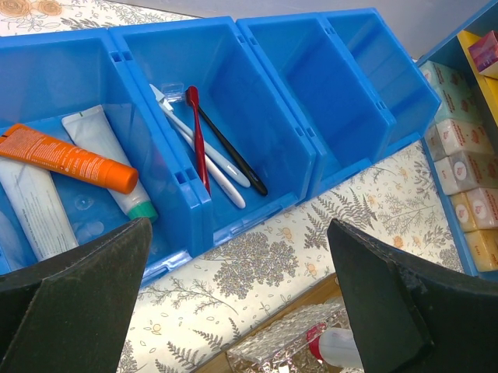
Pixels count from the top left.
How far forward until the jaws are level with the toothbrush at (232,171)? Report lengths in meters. Approx. 0.197 m.
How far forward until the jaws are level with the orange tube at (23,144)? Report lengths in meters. Approx. 0.149 m.
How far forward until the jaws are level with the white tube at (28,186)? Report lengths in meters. Approx. 0.112 m.
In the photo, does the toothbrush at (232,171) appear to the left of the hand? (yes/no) Yes.
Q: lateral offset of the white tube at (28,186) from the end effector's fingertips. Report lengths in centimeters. 21.3 cm to the left.
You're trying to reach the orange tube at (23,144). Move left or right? Left.
